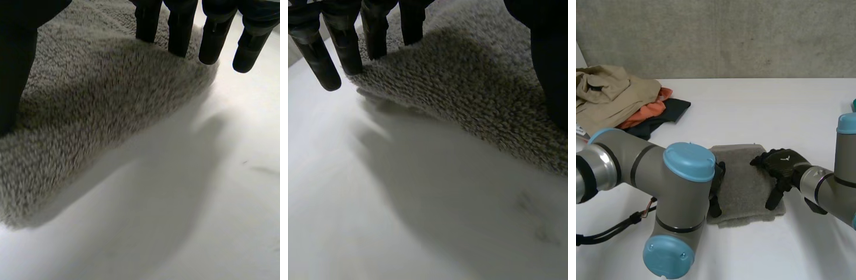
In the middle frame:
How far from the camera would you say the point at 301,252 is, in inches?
Around 5.6 in.

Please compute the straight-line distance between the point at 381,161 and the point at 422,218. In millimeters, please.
About 59 mm, straight-line.

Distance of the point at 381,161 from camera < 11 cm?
No.

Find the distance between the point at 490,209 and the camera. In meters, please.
Roughly 0.122 m from the viewpoint.

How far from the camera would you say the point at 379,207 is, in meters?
The camera is 0.143 m from the point at 379,207.

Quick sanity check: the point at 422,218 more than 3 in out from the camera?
Yes.

